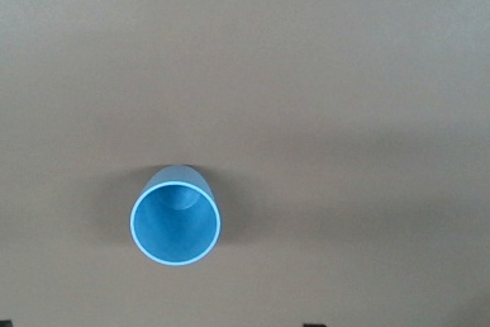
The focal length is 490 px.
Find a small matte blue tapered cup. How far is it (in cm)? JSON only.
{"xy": [175, 224], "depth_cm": 50.0}
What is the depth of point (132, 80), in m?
0.50
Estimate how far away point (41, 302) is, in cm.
56.4
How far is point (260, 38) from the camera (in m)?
0.49
